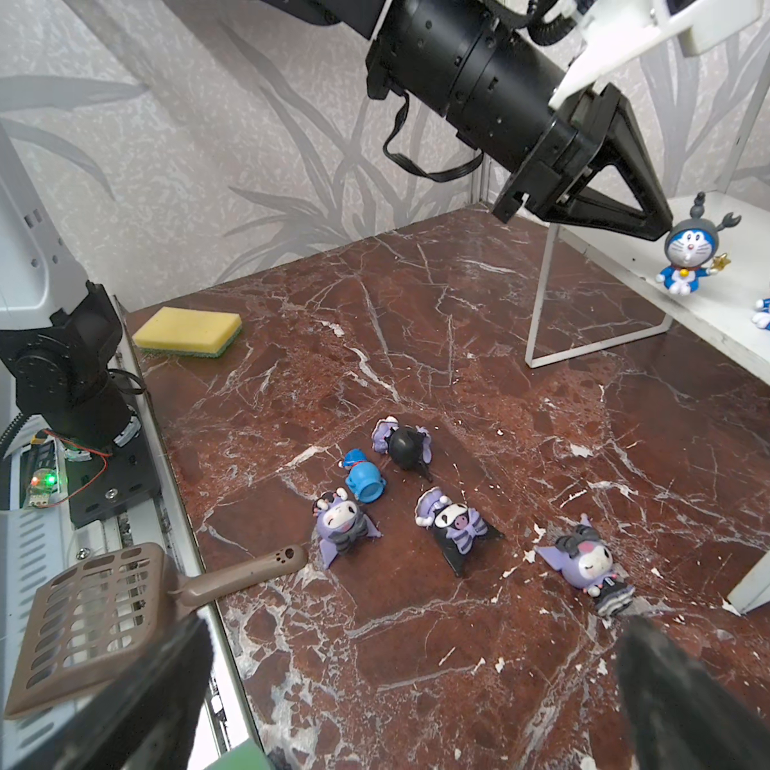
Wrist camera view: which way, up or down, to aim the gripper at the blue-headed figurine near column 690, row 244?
Up
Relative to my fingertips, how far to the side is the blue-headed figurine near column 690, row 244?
0.178 m to the right
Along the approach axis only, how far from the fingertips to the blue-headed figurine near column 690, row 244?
Approximately 0.212 m
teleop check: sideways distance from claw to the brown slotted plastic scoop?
0.211 m to the left
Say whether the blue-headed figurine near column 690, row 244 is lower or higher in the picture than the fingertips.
Higher
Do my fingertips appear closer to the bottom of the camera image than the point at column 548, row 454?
Yes
